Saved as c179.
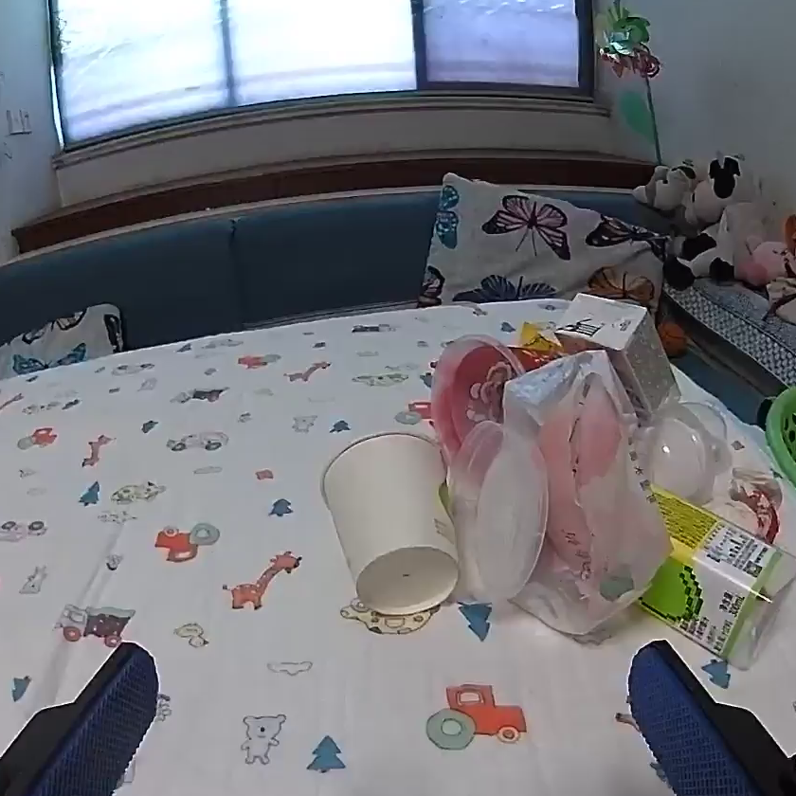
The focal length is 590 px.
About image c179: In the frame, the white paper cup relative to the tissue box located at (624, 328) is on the left.
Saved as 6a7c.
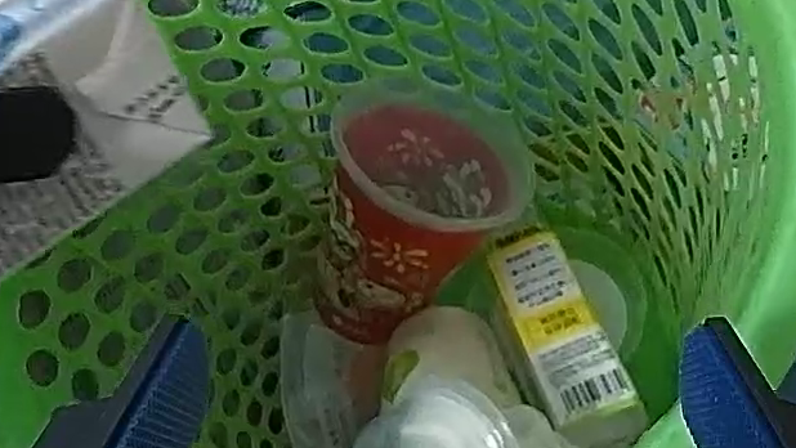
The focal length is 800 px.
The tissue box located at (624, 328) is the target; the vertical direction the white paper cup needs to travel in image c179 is up.
